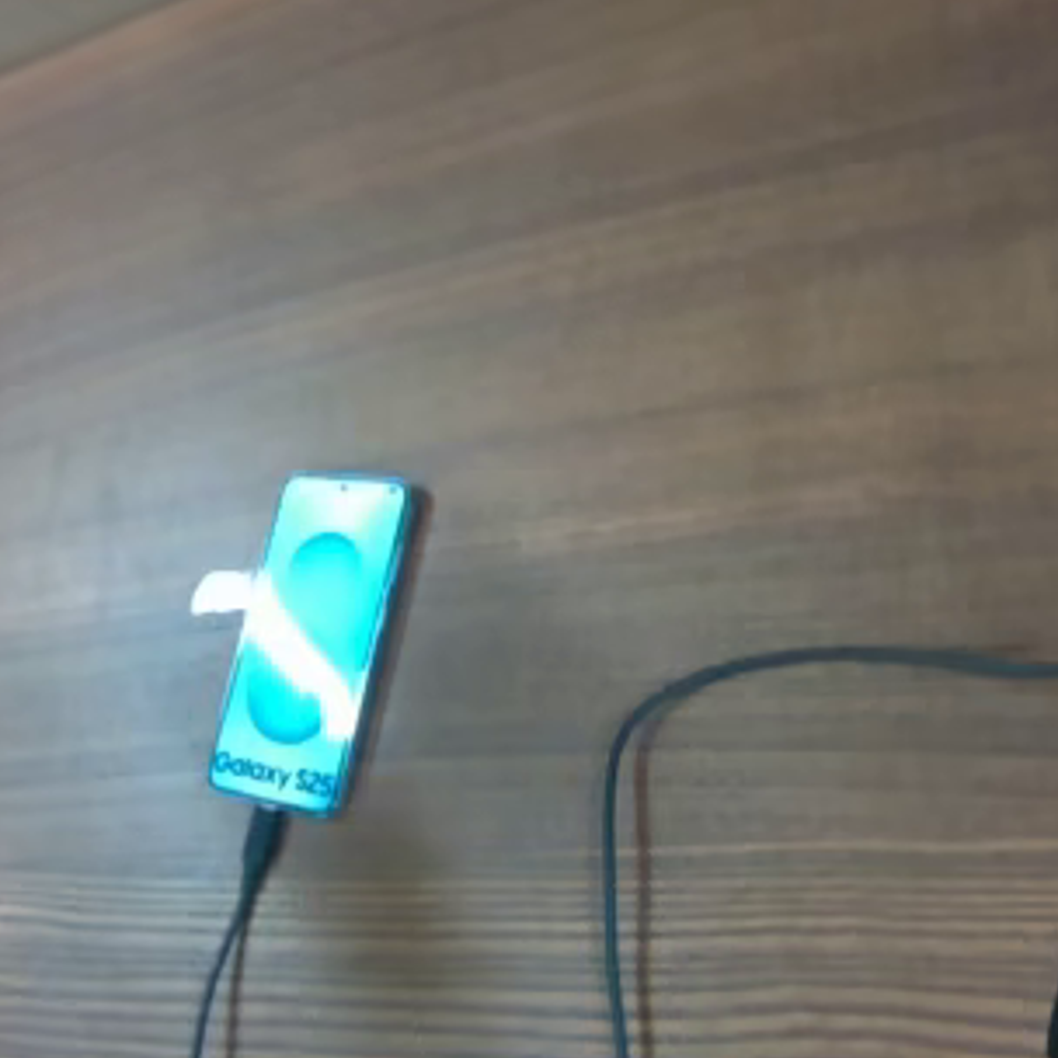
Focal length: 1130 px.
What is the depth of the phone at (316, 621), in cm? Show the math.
Actual size ≈ 14.3 cm
Endpoints: (271, 802), (352, 478)
Apparent size = √((352 - 271)² + (802 - 478)²) = 334 px
Depth = focal length × actual size / apparent size = 1130 × 14.3 / 334 = 48.4 cm
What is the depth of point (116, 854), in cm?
50.3
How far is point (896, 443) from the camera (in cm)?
41.3
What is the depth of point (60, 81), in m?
0.70
